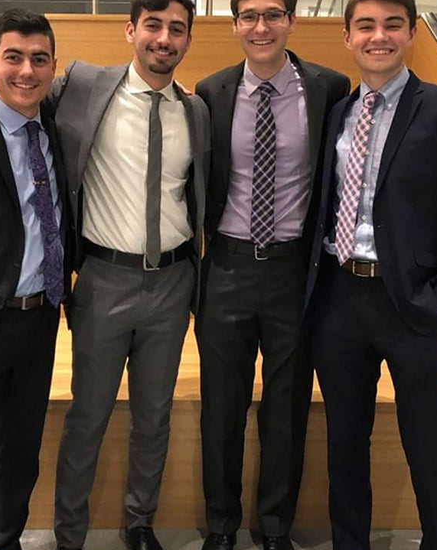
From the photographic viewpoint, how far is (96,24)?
4.28 m

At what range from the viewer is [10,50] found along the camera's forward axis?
185 centimetres

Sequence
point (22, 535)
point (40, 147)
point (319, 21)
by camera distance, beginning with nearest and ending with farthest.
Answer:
1. point (40, 147)
2. point (22, 535)
3. point (319, 21)

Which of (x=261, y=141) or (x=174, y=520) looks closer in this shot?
(x=261, y=141)

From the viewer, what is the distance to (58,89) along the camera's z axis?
2.13 m

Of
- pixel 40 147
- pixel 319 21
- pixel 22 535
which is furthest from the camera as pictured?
pixel 319 21

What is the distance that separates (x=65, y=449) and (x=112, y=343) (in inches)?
14.7

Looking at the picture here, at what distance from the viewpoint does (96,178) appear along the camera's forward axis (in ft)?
6.85

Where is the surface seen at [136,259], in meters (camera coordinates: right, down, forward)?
(-0.23, -0.04, 2.10)

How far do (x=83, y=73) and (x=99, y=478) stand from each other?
133 cm

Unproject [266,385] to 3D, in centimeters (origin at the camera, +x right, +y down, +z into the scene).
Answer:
(15, 34, 229)

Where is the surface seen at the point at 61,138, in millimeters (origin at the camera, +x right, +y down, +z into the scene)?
(-431, -374, 2046)

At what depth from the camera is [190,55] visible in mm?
4291

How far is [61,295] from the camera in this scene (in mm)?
1973

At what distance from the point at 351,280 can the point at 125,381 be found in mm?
970

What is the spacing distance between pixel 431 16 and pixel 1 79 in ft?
11.1

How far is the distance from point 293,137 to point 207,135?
0.25 metres

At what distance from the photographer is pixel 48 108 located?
2087 mm

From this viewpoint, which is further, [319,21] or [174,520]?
[319,21]

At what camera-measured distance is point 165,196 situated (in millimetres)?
2111

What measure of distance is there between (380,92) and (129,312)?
0.91 m

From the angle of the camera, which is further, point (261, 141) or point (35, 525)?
point (35, 525)

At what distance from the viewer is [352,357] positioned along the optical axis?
2.07 meters
